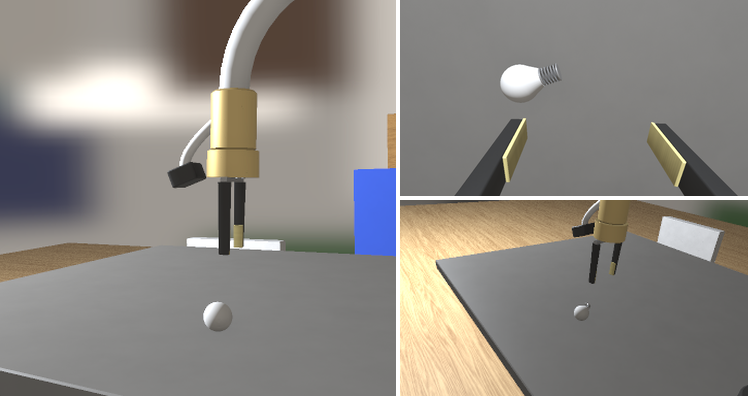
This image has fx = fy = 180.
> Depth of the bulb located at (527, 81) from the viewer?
15 cm.
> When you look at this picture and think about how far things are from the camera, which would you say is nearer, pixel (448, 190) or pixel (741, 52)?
Pixel (741, 52).
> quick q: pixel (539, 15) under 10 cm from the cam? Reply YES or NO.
NO.
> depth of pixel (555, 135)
21 cm.
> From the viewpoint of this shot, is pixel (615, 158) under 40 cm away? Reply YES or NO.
YES.
